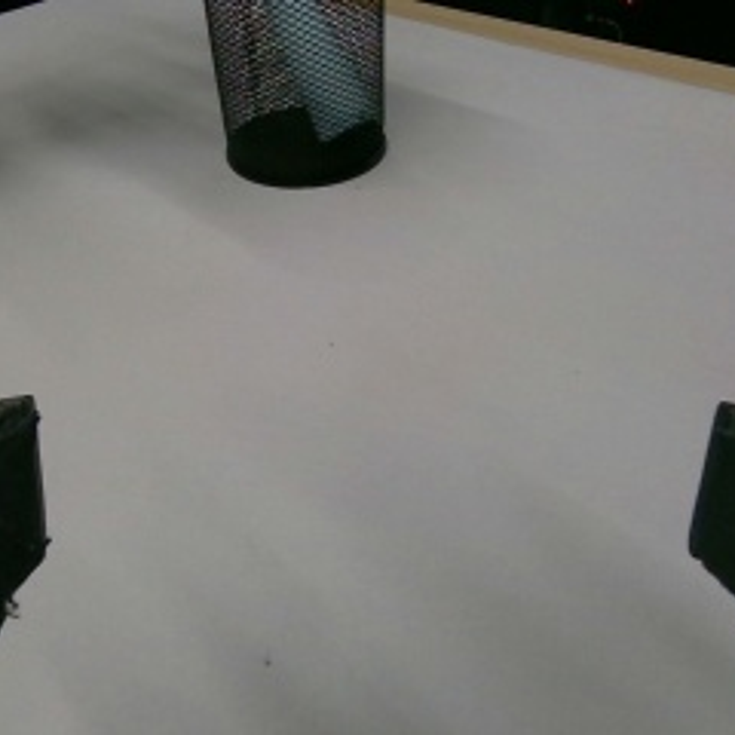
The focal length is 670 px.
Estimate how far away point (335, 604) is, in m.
0.167
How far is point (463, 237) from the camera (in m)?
0.279
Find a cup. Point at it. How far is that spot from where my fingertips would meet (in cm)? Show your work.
Where the fingertips would meet: at (351, 406), depth: about 11.2 cm
Cup: at (295, 84), depth: about 29.2 cm
Ahead = object depth - fingertip depth = 29.2 - 11.2 = 18.0 cm
Right of the fingertips: about -1.0 cm
Down from the fingertips: about -13.1 cm
Straight-line distance = sqrt(ahead^2 + right^2 + down^2) = sqrt(18.0^2 + (-1.0)^2 + (-13.1)^2) = 22.3 cm
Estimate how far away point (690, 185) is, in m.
0.298
